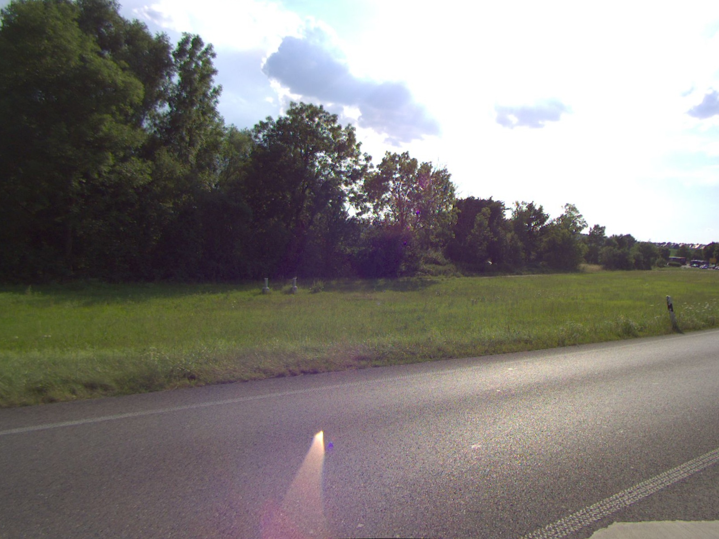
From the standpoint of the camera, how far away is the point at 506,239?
69242mm

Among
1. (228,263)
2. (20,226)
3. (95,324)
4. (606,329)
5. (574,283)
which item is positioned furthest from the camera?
(574,283)

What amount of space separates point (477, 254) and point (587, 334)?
200ft

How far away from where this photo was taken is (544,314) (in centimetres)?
1706

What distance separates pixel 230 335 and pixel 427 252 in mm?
50676

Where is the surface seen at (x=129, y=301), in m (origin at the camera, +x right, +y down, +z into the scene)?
(-9.28, 1.26, 18.61)

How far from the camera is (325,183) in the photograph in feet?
129

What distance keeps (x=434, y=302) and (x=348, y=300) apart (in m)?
4.34

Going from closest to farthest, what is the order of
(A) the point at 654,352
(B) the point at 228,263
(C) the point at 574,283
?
(A) the point at 654,352 → (B) the point at 228,263 → (C) the point at 574,283

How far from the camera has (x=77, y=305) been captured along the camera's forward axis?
1768 cm

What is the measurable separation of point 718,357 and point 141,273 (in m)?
30.8

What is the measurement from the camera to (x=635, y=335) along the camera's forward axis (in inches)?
428

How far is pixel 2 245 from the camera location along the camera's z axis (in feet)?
85.8

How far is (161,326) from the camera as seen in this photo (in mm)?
13213

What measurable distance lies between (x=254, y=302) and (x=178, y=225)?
1396cm

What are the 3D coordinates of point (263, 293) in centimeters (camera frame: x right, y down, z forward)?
(-527, 127, 2493)

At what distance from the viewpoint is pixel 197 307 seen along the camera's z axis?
1848cm

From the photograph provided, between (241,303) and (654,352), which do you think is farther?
(241,303)

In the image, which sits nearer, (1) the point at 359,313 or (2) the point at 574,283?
(1) the point at 359,313

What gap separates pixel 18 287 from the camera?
22221 millimetres

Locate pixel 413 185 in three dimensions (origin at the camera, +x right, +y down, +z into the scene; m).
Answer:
(5.55, -8.30, 45.24)

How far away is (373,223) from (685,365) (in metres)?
46.4

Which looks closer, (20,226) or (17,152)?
(17,152)
